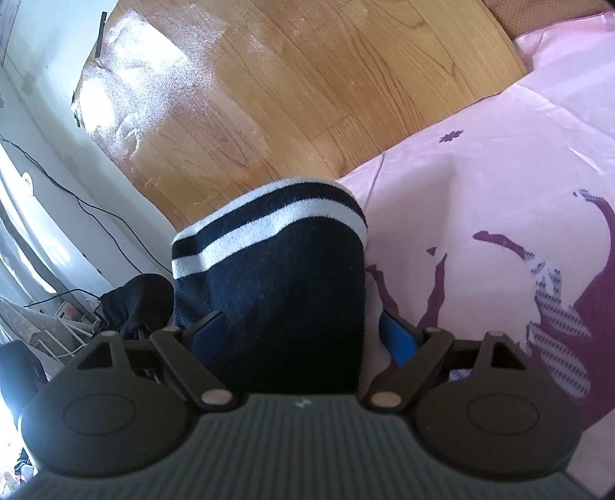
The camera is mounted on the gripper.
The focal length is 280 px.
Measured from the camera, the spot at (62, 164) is 24 inches away.
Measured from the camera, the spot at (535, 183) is 5 inches away.
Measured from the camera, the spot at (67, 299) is 30 inches away.
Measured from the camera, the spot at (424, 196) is 9 inches away.
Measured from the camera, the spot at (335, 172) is 18 inches away.
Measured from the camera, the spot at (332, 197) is 8 inches away.
